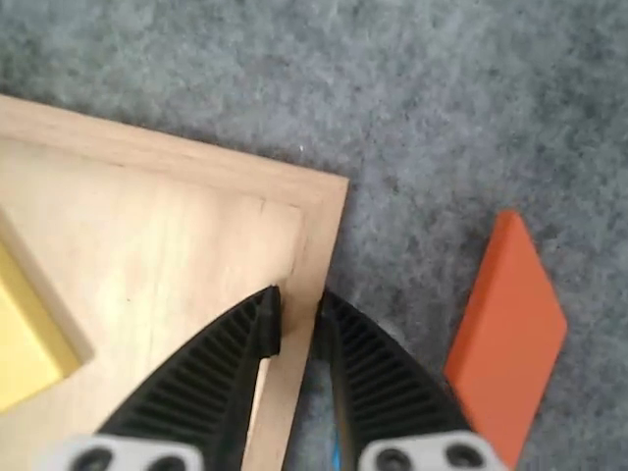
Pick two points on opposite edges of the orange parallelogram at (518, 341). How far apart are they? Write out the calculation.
Actual size: about 2.7 cm
Edge pixels: (460, 321), (558, 355)
Apparent size = sqrt((558 - 460)^2 + (355 - 321)^2) = 104 px
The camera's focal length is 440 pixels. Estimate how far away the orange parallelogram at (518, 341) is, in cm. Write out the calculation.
Distance from the camera = focal length * actual size / apparent size = 440 * 2.7 / 104 = 11.4 cm
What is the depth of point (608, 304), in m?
0.126
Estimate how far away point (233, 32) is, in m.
0.115
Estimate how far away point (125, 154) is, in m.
0.110
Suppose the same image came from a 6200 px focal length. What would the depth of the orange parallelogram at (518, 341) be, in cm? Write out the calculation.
Distance from the camera = focal length * actual size / apparent size = 6200 * 2.7 / 104 = 161.0 cm
